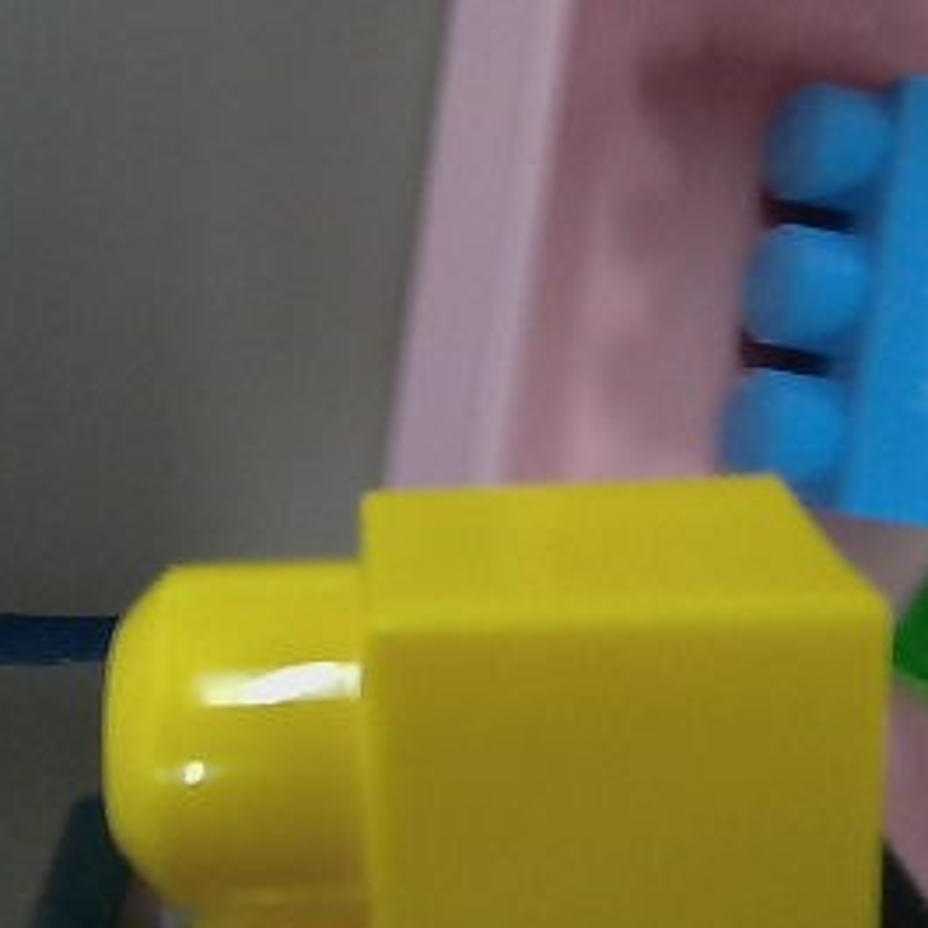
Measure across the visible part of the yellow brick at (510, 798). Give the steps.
Physical size ≈ 6.1 cm
Edge pixels: (106, 798), (880, 798)
Size in pixels = 880 - 106 = 774 px
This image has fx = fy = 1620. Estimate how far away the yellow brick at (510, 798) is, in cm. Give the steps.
Distance from the camera = focal length × physical size / size in pixels = 1620 × 6.1 / 774 = 12.8 cm
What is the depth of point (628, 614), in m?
0.121
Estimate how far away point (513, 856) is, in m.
0.124
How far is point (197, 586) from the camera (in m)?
0.144
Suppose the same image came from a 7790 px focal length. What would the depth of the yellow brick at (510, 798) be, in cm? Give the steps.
Distance from the camera = focal length × physical size / size in pixels = 7790 × 6.1 / 774 = 61.4 cm
